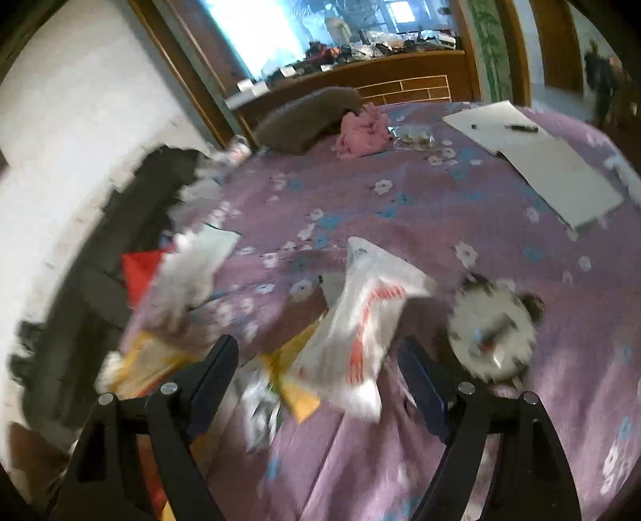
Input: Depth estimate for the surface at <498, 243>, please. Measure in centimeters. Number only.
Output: 19.2
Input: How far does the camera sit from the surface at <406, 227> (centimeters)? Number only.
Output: 23.5
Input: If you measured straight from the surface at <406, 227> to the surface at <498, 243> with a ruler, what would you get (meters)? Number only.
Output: 0.098
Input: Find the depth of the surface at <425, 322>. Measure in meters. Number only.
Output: 0.179
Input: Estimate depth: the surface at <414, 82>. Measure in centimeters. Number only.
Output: 72.9
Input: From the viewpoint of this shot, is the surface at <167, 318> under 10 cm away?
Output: no
